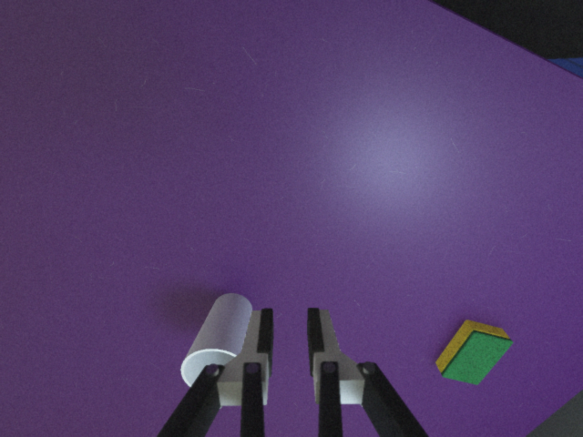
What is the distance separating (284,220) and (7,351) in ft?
1.56

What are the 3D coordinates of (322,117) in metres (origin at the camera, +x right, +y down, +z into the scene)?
(0.032, -0.103, 0.318)

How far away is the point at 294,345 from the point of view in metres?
0.46

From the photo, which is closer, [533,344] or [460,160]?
[460,160]

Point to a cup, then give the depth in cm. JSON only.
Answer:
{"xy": [219, 336], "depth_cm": 33.7}

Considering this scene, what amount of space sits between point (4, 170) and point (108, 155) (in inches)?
4.84

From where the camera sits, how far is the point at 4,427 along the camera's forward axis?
550 millimetres

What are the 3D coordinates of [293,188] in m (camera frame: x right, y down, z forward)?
(0.003, -0.033, 0.351)

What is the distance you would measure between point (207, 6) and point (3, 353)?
22.35 inches

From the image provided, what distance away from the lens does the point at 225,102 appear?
0.31 m

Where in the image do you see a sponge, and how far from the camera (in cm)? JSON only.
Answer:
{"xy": [473, 352], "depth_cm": 42.3}

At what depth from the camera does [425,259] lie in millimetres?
390

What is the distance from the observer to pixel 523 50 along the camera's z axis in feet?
0.95

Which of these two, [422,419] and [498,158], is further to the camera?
[422,419]

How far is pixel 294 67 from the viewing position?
29.8 cm

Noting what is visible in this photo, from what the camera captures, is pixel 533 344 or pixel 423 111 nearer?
pixel 423 111

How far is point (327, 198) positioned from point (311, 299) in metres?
0.15

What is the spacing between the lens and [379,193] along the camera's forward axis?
13.88 inches

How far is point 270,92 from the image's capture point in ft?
1.01
